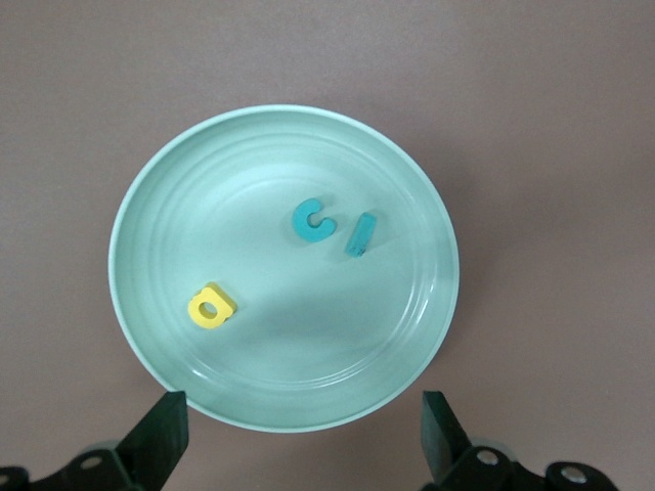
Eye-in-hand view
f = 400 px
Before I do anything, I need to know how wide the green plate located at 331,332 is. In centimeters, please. 19.5 centimeters.
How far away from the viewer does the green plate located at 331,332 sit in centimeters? 25.8 centimeters.
